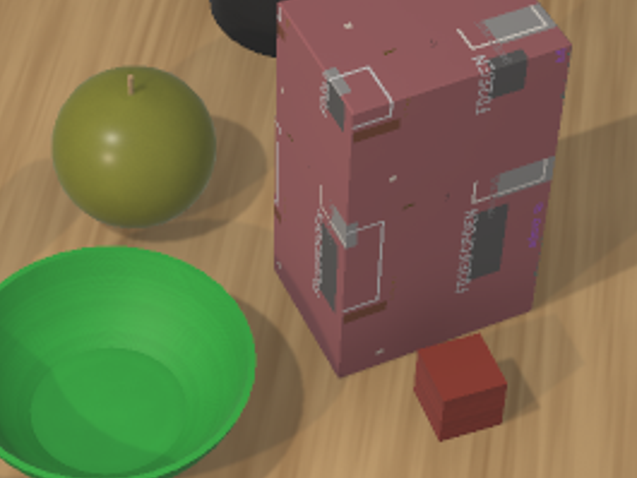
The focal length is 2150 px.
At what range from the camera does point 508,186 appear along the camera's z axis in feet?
2.910

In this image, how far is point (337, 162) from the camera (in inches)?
33.23

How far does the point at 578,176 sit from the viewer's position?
1.017 m

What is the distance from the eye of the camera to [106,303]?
3.075 feet

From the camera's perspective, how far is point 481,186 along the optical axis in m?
0.879

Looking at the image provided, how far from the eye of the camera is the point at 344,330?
2.984 feet

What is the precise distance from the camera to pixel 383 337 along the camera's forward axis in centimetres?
92.6

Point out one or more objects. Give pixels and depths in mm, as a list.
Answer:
- box (414, 152): 844 mm
- bowl (104, 368): 930 mm
- block (460, 387): 898 mm
